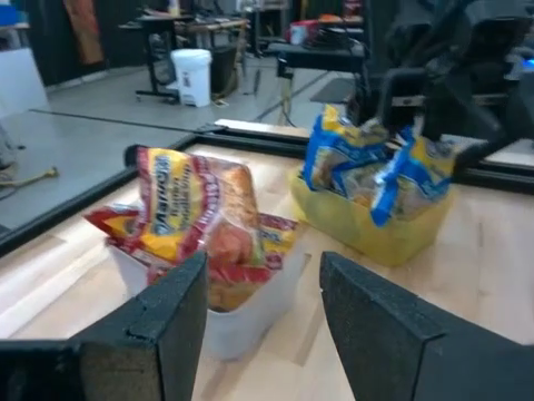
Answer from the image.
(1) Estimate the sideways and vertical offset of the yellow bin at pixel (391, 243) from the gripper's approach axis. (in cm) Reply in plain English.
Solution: To line the gripper up with the yellow bin at pixel (391, 243) in its own frame, it should move 16.7 cm right and 12.4 cm down.
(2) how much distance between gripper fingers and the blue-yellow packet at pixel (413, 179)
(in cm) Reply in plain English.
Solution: Straight-line range from the fingertips to the blue-yellow packet at pixel (413, 179): 33.7 cm.
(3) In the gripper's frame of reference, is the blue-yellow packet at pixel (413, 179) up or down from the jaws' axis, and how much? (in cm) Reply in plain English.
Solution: The up/down offset of the blue-yellow packet at pixel (413, 179) from the tool axis, in gripper coordinates, is 5.3 cm down.
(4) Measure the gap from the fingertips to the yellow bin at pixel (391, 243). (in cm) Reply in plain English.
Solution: The gap from the gripper tips to the yellow bin is around 34.0 cm.
